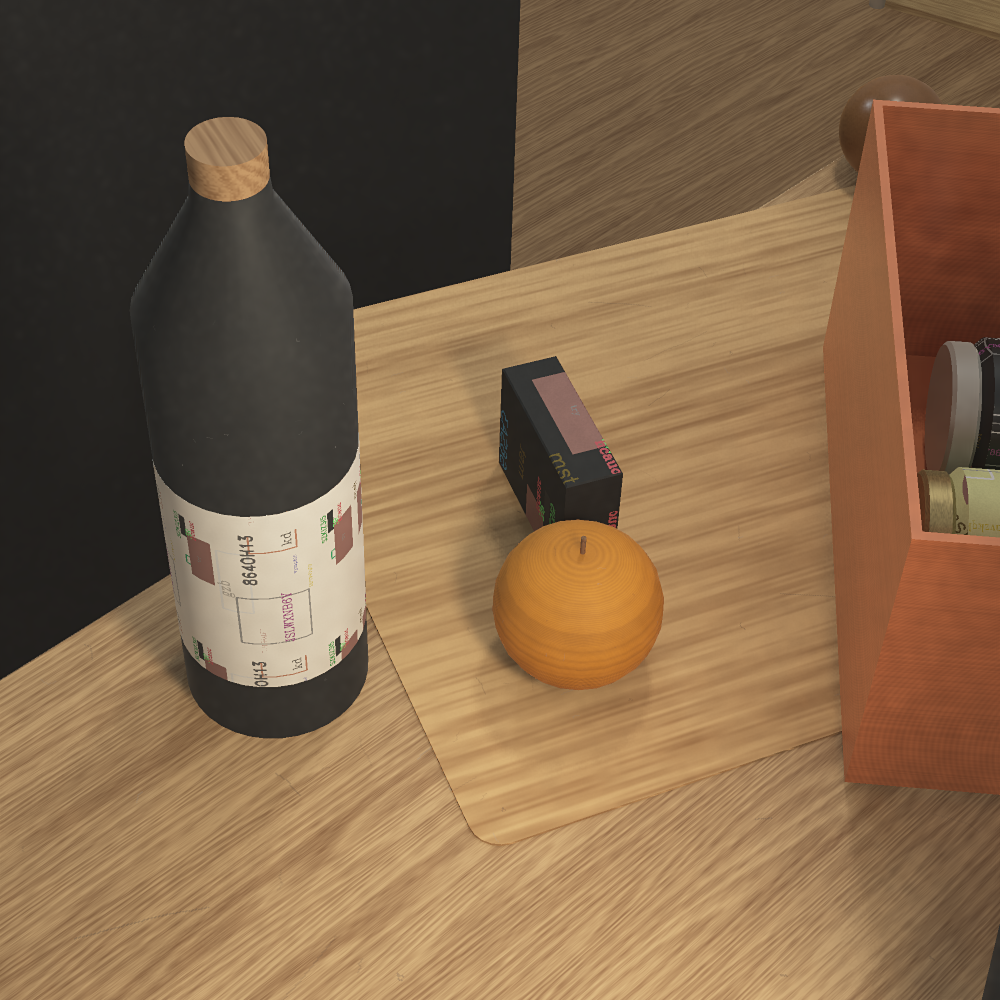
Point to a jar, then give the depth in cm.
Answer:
(964, 407), 95.1 cm

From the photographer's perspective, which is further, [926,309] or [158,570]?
[158,570]

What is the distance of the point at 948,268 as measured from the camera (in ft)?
3.375

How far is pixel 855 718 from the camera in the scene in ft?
2.829

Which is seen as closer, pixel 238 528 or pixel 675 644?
pixel 238 528

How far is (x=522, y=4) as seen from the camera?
2513mm

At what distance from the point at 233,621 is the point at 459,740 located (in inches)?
5.13

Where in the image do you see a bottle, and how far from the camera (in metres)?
[255, 445], 0.747 metres

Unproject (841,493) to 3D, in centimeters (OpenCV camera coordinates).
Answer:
(17.4, -0.3, 96.3)

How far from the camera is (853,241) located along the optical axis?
0.991 m

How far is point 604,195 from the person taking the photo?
223.9cm

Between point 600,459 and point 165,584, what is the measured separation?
0.229m

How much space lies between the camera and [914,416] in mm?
1043

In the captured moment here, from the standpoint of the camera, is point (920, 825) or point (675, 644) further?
point (675, 644)

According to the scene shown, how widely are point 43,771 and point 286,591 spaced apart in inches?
6.25

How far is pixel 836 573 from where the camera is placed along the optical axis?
3.146 ft

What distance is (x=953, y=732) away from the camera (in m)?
0.845

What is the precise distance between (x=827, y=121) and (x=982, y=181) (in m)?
1.408

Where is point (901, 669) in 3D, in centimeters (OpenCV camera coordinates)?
(17.3, 7.3, 81.6)
